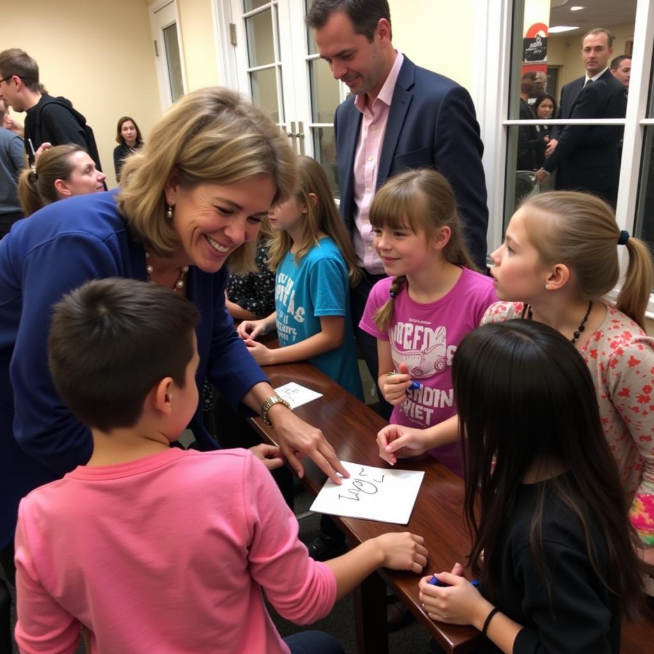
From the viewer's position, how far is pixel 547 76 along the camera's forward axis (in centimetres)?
201

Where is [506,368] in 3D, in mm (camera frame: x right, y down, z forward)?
(258, 60, 799)

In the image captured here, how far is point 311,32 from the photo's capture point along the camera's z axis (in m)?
3.38

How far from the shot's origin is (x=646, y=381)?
3.36 ft

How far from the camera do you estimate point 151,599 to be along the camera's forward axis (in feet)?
2.33

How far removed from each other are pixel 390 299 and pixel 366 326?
0.12 m

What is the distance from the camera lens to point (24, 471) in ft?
3.66

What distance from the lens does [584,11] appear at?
1.79m

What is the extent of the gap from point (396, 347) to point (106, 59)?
20.7 feet

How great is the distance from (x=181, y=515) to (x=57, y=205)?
63cm

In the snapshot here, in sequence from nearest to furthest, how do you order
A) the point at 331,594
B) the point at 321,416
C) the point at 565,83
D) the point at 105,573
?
the point at 105,573 < the point at 331,594 < the point at 321,416 < the point at 565,83

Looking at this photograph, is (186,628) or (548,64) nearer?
(186,628)

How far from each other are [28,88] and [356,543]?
12.1ft

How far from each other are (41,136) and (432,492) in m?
3.61

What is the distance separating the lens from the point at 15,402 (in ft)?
3.20

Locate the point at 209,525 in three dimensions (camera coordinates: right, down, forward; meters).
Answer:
(-0.15, 0.25, 0.70)

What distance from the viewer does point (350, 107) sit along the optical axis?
2.21 metres

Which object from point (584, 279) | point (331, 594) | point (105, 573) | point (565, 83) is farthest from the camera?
point (565, 83)

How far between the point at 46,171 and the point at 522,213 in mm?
2212

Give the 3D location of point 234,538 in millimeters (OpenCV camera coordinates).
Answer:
(-118, 272, 715)

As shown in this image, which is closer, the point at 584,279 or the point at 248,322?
the point at 584,279

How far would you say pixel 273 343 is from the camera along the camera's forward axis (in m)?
2.19

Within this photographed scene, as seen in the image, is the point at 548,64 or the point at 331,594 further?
the point at 548,64
